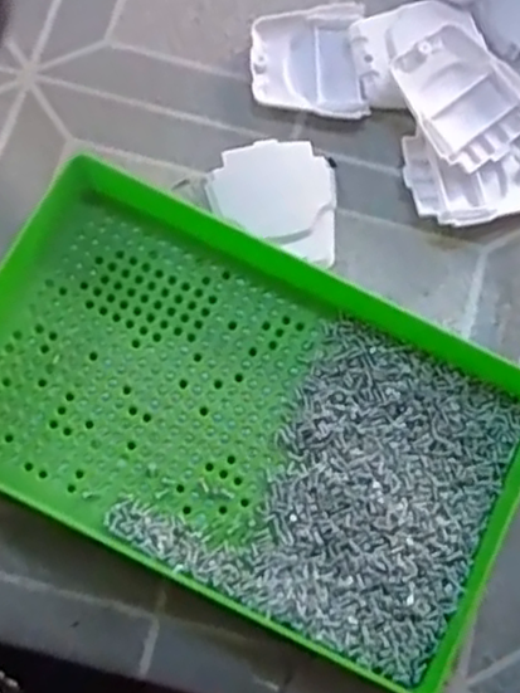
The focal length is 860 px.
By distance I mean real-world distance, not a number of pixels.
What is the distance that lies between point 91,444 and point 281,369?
0.090 meters

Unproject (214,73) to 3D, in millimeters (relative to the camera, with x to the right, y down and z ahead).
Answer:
(-22, -137, 436)

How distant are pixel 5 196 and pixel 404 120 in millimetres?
197

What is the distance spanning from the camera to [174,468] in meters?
0.372

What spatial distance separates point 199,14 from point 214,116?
0.056m

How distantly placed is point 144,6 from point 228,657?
0.320 metres

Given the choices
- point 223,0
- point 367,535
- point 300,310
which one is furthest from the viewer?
point 223,0

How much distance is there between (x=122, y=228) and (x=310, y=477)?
0.145m

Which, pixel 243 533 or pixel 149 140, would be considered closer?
pixel 243 533

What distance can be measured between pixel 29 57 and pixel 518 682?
0.374 meters

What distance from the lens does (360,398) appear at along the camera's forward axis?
0.380m

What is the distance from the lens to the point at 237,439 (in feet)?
1.239

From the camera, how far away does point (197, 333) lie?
1.283ft

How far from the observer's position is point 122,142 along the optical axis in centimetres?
42.5

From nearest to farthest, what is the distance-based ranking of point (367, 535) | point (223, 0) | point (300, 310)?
1. point (367, 535)
2. point (300, 310)
3. point (223, 0)

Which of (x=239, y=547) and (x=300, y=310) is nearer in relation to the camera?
(x=239, y=547)

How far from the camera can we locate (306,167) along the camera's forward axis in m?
0.416

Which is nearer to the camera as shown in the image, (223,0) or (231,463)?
(231,463)

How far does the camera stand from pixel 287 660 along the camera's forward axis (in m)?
0.363

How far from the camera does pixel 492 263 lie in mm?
415

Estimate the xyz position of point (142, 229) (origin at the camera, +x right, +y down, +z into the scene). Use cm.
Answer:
(-5.4, -5.4, 40.5)

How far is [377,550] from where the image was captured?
356 mm

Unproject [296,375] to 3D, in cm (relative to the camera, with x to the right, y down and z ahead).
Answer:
(1.7, 1.3, 38.6)
